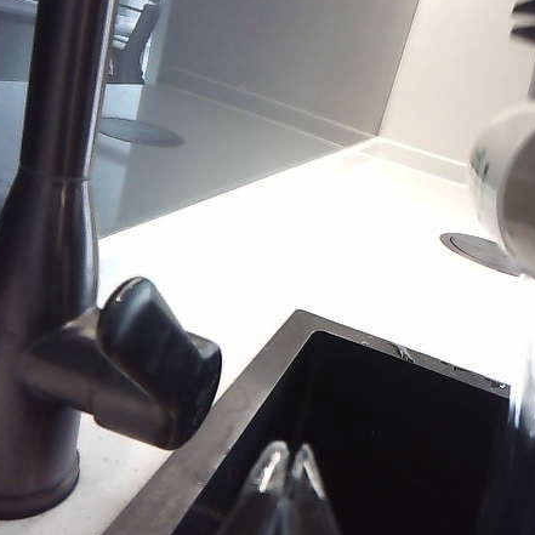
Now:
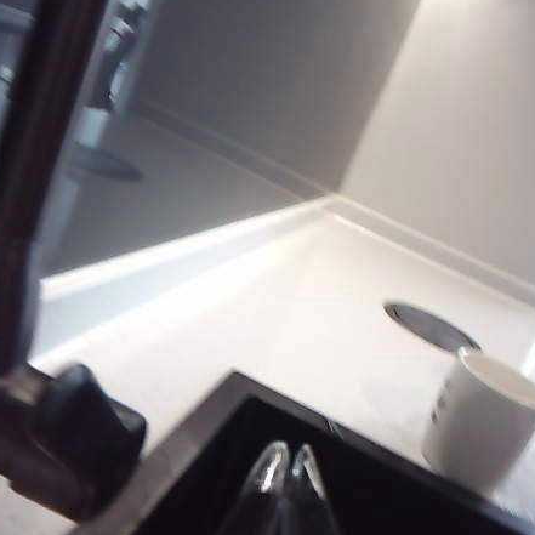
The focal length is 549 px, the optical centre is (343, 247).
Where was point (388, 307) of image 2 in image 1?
[445, 239]
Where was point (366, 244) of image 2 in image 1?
[415, 182]
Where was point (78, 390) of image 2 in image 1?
[146, 306]
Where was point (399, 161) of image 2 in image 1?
[439, 92]
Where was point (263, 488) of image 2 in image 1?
on the gripper
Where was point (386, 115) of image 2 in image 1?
[419, 45]
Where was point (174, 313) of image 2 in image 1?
[233, 264]
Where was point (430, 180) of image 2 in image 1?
[473, 106]
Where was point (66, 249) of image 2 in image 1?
[119, 208]
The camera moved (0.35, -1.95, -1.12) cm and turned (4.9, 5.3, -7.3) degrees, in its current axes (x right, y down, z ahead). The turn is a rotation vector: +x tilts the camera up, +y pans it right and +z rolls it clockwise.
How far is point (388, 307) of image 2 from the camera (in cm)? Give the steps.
In image 1: (445, 239)
Lens distortion: small
With the camera's turn undone = (445, 239) rotated by (-4.9, -5.3, 7.3) degrees = (391, 295)
Shift in y = 295 - 307 = -12 px
Pixels from centre = 295 - 247 = 48 px
Depth = (focal length · move down - pixels from centre · move ahead) / shift = (549 · (-1.95) - 48 · (-1.12)) / (-12) = (-1070.55 - (-53.76)) / (-12) = -1016.79 / (-12) = 84.7 cm
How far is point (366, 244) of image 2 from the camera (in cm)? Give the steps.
In image 1: (415, 182)
Lens distortion: small
With the camera's turn undone = (415, 182) rotated by (-4.9, -5.3, 7.3) degrees = (368, 236)
Shift in y = 236 - 244 = -8 px, too small to triangulate
Depth ≈ 126.9 cm
